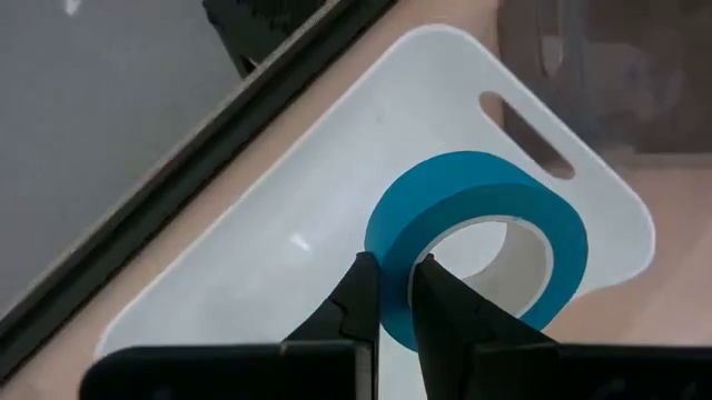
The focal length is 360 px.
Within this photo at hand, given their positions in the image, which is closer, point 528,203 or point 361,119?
point 528,203

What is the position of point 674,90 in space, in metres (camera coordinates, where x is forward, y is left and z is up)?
(0.231, -0.205, 0.073)

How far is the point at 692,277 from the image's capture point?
0.223 m

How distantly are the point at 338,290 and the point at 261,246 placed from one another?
0.128 m

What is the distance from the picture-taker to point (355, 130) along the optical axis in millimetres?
209

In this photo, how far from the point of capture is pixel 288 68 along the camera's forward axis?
0.202m

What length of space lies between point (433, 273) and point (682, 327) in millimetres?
230

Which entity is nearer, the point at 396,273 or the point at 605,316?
the point at 396,273

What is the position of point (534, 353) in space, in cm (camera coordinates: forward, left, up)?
(4.1, -2.0, -1.7)

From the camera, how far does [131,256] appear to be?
0.650 ft

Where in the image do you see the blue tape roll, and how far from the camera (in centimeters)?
[478, 238], 21.0 centimeters

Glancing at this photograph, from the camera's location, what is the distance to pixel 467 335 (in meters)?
0.061

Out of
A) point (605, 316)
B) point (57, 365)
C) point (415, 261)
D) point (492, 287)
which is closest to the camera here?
point (415, 261)

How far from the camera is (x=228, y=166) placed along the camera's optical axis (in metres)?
0.205

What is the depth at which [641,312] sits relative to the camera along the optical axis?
21.8cm

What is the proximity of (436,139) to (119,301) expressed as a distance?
20.0cm

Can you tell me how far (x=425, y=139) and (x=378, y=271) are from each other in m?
0.134

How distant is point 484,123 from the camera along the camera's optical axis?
218mm
